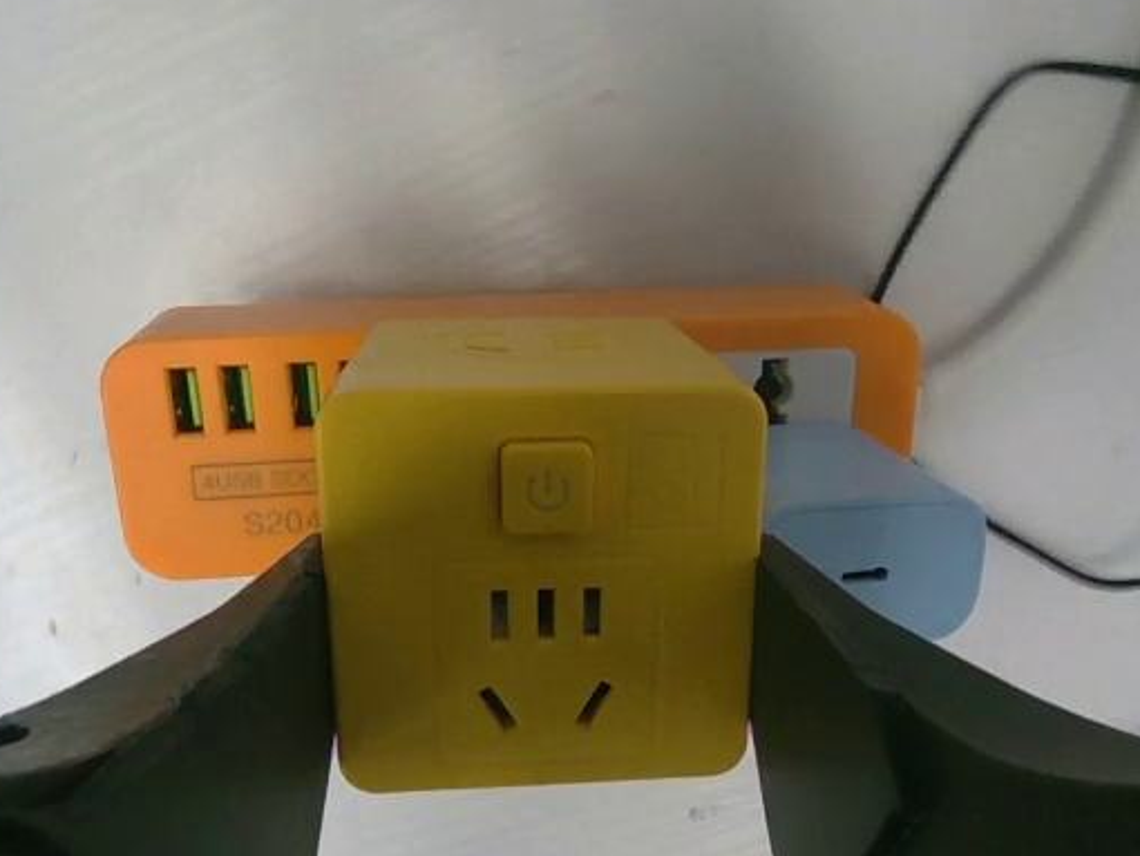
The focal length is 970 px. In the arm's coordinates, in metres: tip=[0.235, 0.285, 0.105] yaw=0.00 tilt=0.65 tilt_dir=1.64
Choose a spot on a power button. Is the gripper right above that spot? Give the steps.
Power button: pixel (546, 468)
Spot straight below the gripper: (549, 553)
Error right in the picture ≈ 0.001 m
Error up in the picture ≈ 0.020 m
Picture right, in the arm's axes = (cos(yaw), sin(yaw)) = (cos(0.00), sin(0.00)) = (1.000, 0.000)
Picture up, in the arm's axes = (-sin(yaw), cos(yaw)) = (0.000, 1.000)
Move = error right × picture right + error up × picture up = 0.001 × (1.000, 0.000) + 0.020 × (0.000, 1.000) = (0.001, 0.020) m
Target = tip + move = (0.235, 0.285) + (0.001, 0.020) = (0.236, 0.305) m
Distance to move = √(0.001² + 0.020²) = 0.02002 m
Lined up (within 0.02 m)? 0.02002 ≥ 0.02, so no
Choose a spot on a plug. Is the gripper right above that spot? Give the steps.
Plug: pixel (875, 524)
Spot straight below the gripper: (549, 553)
Error right in the picture ≈ 0.051 m
Error up in the picture ≈ 0.003 m
Picture right, in the arm's axes = (cos(yaw), sin(yaw)) = (cos(0.00), sin(0.00)) = (1.000, 0.000)
Picture up, in the arm's axes = (-sin(yaw), cos(yaw)) = (0.000, 1.000)
Move = error right × picture right + error up × picture up = 0.051 × (1.000, 0.000) + 0.003 × (0.000, 1.000) = (0.051, 0.003) m
Target = tip + move = (0.235, 0.285) + (0.051, 0.003) = (0.286, 0.288) m
Distance to move = √(0.051² + 0.003²) = 0.051 m
Lined up (within 0.02 m)? 0.051 ≥ 0.02, so no
